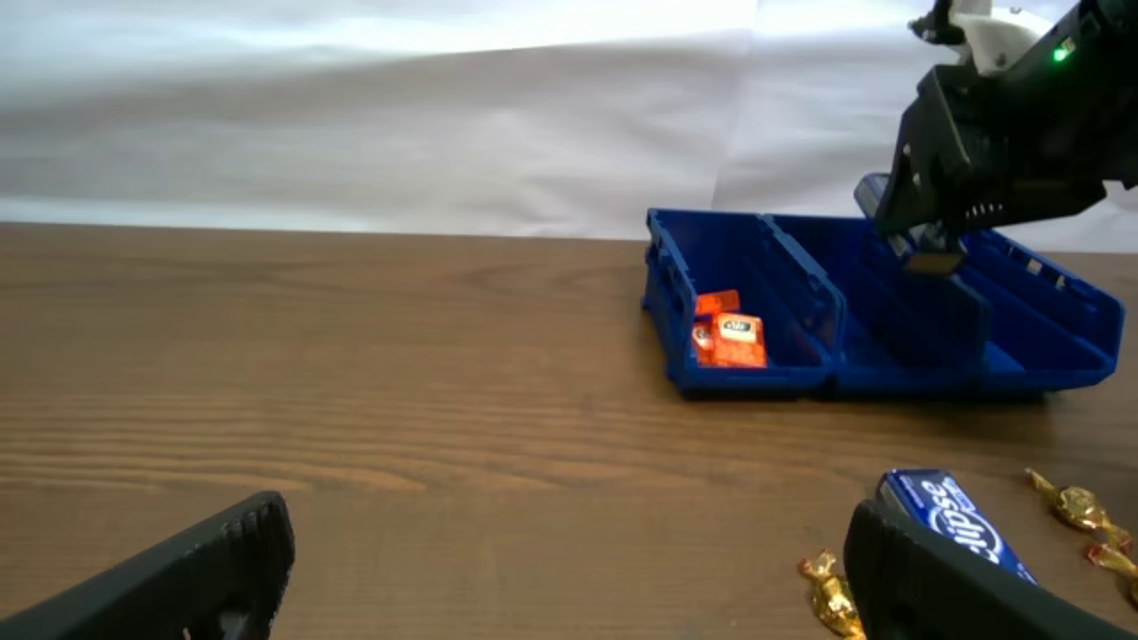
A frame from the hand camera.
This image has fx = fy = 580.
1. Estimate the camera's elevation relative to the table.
about 251 mm
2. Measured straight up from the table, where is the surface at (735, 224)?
about 74 mm
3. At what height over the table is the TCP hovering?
about 170 mm
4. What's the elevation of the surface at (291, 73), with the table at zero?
about 156 mm
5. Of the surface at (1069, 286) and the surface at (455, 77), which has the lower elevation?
the surface at (1069, 286)
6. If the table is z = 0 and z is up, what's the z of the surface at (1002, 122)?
about 201 mm
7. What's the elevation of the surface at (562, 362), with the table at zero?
about 0 mm
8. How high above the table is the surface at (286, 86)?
about 145 mm
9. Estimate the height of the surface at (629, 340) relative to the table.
about 0 mm
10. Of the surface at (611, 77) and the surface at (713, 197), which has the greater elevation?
the surface at (611, 77)
